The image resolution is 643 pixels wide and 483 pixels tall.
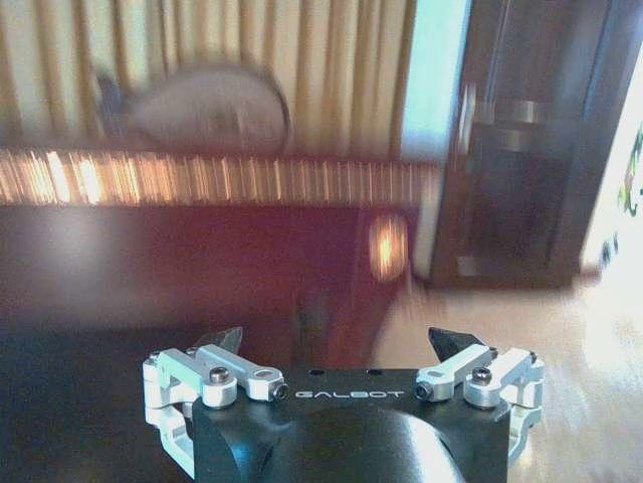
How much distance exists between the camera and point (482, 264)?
1981 mm

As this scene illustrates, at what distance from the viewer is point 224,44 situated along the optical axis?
1724 mm

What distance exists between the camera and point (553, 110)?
1.743 metres

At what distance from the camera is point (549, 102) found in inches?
68.08

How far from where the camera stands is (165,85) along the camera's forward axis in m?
1.361

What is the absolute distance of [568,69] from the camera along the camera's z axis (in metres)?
1.692

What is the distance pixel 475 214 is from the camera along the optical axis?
6.227 ft

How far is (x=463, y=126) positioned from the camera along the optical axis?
171.3cm
